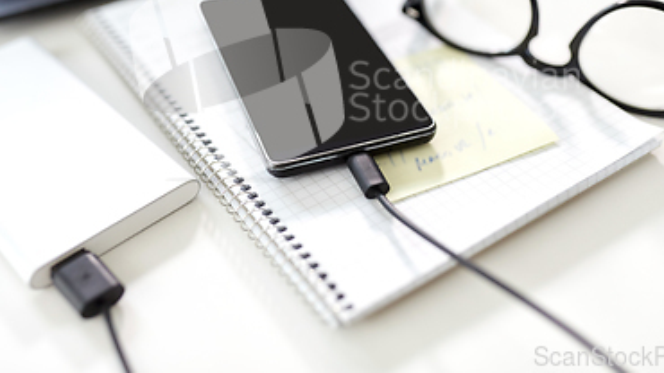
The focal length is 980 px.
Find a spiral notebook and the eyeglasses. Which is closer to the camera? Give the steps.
Spiral notebook: at (329, 199), depth: about 37.0 cm
Eyeglasses: at (598, 52), depth: about 44.3 cm
Compare the depths: 37.0 < 44.3
Answer: spiral notebook
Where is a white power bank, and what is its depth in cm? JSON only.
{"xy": [40, 156], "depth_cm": 37.6}
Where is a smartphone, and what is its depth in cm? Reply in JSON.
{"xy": [313, 78], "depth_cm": 39.9}
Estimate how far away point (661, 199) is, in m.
0.39
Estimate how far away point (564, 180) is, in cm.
37.9
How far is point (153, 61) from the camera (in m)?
0.43
